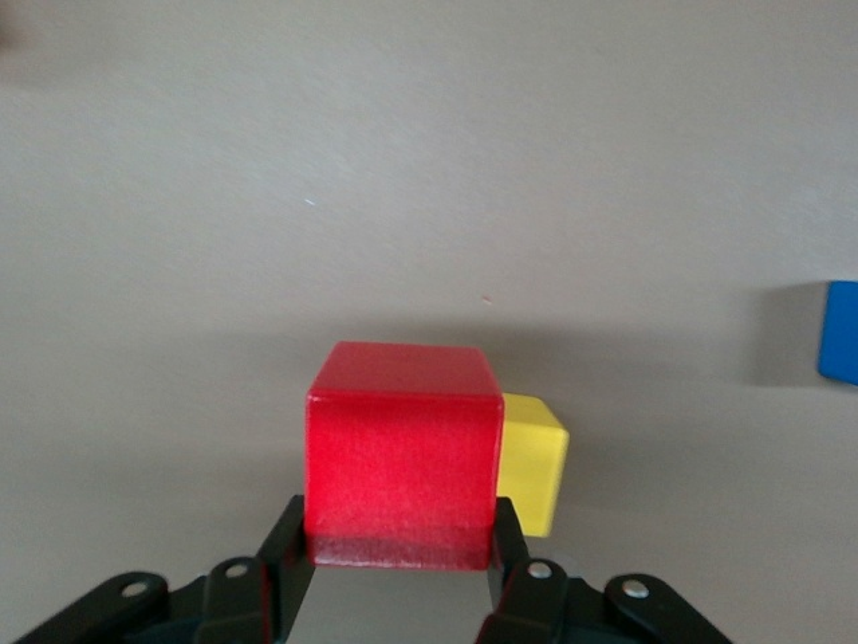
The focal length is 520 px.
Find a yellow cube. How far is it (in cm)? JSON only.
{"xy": [536, 463], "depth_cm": 21.2}
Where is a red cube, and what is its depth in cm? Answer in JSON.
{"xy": [404, 458], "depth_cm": 13.3}
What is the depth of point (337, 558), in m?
0.137
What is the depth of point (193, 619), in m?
0.105
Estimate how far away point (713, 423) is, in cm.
26.8
